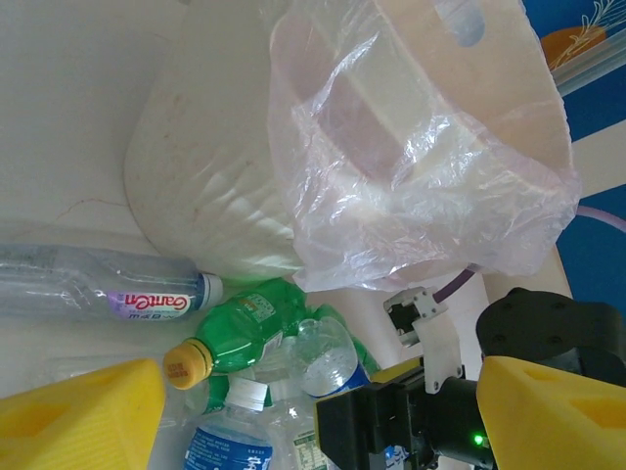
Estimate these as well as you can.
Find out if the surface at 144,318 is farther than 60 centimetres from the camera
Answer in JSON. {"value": false}
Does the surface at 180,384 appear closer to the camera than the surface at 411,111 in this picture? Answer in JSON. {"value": false}
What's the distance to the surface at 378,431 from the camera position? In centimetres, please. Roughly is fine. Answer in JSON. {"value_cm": 26}
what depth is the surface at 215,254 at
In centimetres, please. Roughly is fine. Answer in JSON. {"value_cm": 32}
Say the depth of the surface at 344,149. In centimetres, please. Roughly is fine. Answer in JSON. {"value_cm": 17}
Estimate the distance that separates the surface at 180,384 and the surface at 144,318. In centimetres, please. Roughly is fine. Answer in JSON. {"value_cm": 7}
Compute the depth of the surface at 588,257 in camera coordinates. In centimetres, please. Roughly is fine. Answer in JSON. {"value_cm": 69}
